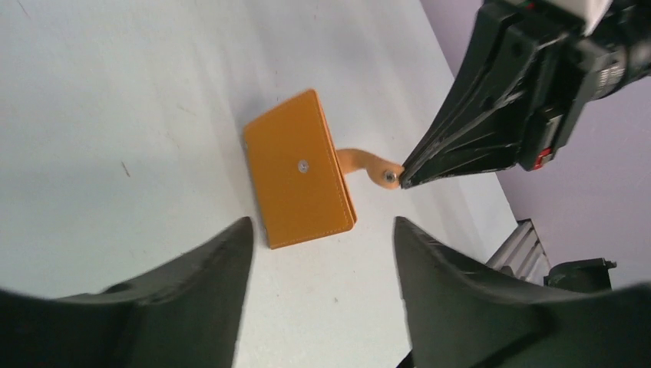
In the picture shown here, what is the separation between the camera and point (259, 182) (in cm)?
26.6

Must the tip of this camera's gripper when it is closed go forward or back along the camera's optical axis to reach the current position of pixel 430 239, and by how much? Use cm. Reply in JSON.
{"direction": "back", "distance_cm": 3.8}

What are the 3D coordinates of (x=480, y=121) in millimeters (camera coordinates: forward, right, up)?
(201, 94, 39)

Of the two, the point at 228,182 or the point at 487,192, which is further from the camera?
the point at 487,192

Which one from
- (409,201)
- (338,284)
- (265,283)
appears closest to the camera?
(265,283)

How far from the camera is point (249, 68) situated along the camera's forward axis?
313 mm

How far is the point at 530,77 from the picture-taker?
0.181 metres

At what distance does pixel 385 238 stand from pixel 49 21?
1.091 ft

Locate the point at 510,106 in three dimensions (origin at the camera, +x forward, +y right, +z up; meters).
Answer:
(0.205, 0.115, 0.050)

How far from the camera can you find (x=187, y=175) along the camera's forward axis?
240 mm

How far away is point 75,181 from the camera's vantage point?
0.634 ft

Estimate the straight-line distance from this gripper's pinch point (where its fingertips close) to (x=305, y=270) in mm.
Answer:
144

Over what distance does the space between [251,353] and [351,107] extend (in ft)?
0.939

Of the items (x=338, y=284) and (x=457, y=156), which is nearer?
(x=457, y=156)

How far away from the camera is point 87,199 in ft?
0.637

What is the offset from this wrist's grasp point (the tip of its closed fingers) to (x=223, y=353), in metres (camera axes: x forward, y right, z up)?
(-0.046, -0.031, -0.035)

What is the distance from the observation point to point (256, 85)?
12.24 inches

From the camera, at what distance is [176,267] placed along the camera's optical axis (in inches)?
3.49

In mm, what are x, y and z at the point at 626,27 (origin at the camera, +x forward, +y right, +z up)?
(184, 168, 89)

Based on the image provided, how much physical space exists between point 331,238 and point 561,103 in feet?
0.674

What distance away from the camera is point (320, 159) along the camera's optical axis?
0.774 ft

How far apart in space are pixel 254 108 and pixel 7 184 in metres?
0.178

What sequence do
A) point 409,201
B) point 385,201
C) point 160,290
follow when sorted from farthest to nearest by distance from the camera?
point 409,201, point 385,201, point 160,290

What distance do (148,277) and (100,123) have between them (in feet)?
0.583

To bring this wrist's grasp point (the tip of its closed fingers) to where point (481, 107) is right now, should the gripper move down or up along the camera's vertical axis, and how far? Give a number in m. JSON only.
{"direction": "up", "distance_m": 0.065}

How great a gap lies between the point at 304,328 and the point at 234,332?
162 mm

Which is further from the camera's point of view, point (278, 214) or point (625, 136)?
point (625, 136)
